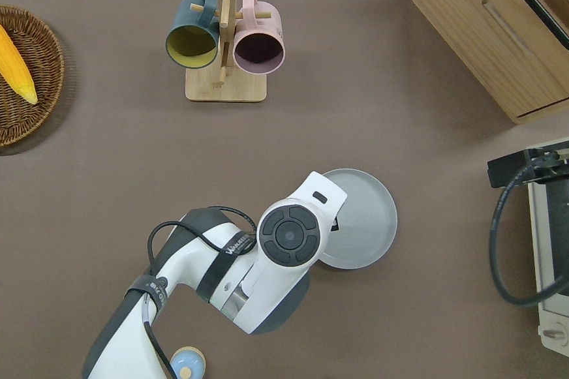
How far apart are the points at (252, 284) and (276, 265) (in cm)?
4.6
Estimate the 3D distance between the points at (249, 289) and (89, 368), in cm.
18.9
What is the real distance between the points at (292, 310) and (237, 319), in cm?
6.8
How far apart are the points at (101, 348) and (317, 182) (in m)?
0.363
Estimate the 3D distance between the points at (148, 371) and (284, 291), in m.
0.181
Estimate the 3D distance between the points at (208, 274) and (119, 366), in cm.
15.7
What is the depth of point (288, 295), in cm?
53.9
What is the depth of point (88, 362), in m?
0.441
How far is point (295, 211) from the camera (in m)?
0.521
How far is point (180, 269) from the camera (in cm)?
53.7
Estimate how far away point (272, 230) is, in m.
0.514
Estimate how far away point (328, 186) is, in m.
0.663
